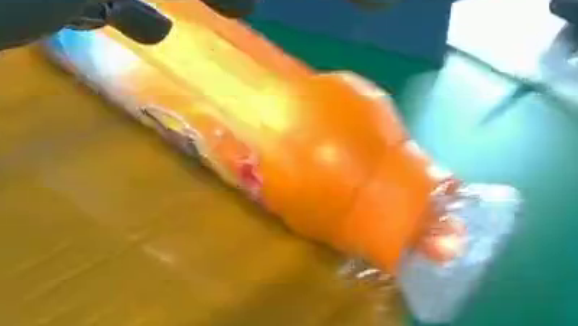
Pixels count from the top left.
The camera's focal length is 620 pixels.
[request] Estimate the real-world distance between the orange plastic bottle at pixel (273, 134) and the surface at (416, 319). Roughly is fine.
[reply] ~4 in
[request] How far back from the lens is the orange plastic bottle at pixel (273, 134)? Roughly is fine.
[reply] ~10 in
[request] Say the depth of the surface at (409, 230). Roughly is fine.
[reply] ~10 in
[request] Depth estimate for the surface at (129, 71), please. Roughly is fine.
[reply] ~11 in
